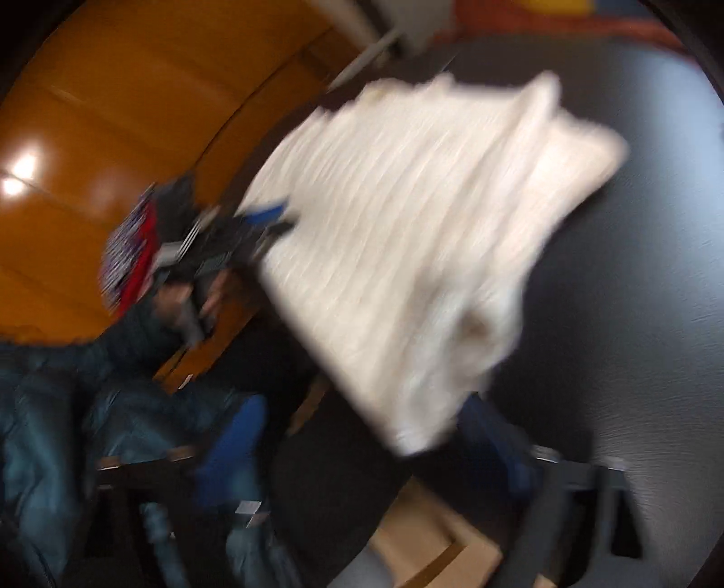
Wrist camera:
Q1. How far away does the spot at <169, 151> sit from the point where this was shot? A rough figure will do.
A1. Approximately 31 inches.

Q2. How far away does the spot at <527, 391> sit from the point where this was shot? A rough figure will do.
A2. Approximately 5 inches.

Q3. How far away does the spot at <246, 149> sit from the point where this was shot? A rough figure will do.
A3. Approximately 38 inches.

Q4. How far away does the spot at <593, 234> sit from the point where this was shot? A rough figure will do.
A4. Approximately 5 inches.

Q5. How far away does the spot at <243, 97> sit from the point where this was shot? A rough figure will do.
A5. Approximately 34 inches.

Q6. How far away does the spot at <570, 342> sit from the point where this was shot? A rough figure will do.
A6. Approximately 5 inches.

